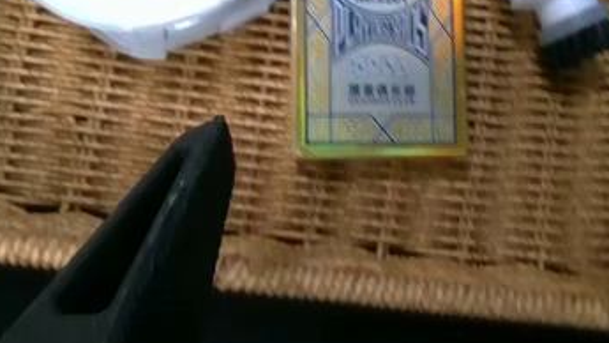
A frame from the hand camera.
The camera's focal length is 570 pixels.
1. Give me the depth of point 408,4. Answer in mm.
The estimated depth of point 408,4 from the camera is 199mm.
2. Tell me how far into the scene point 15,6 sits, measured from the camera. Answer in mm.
Point 15,6 sits 225mm from the camera.
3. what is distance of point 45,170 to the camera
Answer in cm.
Point 45,170 is at a depth of 22cm.
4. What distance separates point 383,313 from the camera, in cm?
The range from the camera to point 383,313 is 22cm.
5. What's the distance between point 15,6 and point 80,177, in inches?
The segment joining point 15,6 and point 80,177 has a length of 3in.
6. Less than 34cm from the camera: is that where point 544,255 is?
yes
